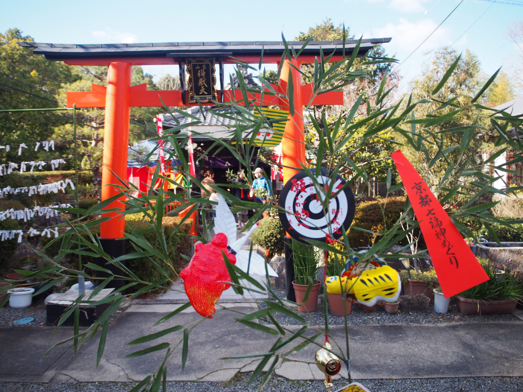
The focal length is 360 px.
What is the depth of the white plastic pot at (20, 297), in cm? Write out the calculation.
Edges: (6, 291), (34, 291)
True size ≈ 36.2 cm
Size in pixels = 34 - 6 = 28 px
Depth = focal length · true size / size in pixels = 360 · 36.2 / 28 = 465.4 cm
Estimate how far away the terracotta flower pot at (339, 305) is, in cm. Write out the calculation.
Edges: (328, 304), (351, 304)
True size ≈ 26.9 cm
Size in pixels = 351 - 328 = 23 px
Depth = focal length · true size / size in pixels = 360 · 26.9 / 23 = 421.0 cm
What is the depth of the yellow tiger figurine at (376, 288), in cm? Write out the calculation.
Edges: (352, 286), (401, 286)
True size ≈ 25.9 cm
Size in pixels = 401 - 352 = 49 px
Depth = focal length · true size / size in pixels = 360 · 25.9 / 49 = 190.3 cm
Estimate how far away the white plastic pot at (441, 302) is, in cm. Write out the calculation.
Edges: (436, 288), (437, 312)
True size ≈ 27.8 cm
Size in pixels = √((437 - 436)² + (312 - 288)²) = 24 px
Depth = focal length · true size / size in pixels = 360 · 27.8 / 24 = 417.0 cm
